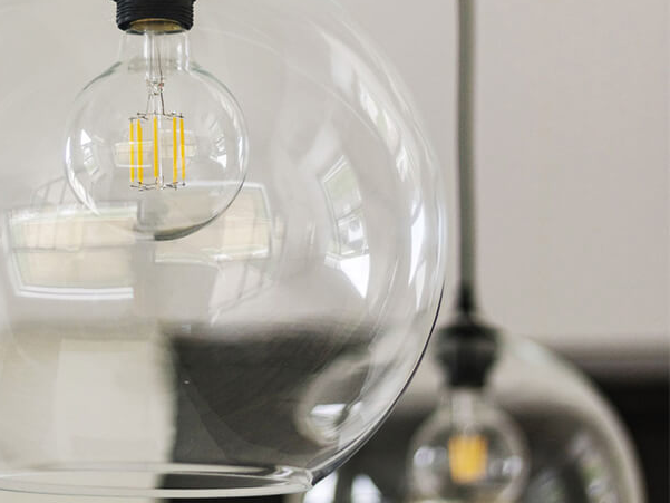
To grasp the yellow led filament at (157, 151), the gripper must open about 0.029 metres.
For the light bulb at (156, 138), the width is 0.093 metres.
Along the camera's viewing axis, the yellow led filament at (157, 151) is 1.101 metres out.
